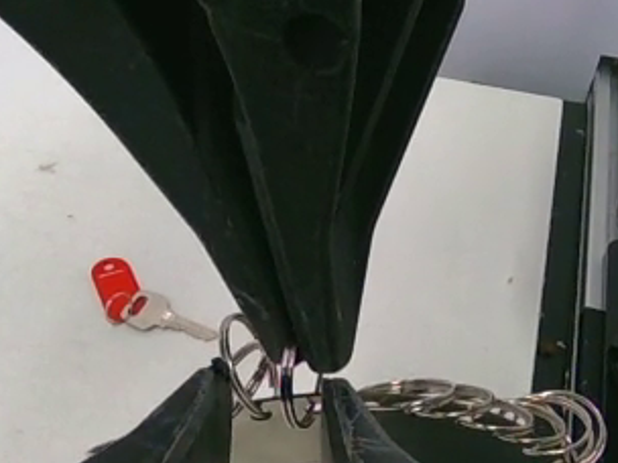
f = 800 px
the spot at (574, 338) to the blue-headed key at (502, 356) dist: not in this picture
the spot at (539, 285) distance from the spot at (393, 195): 10.7 cm
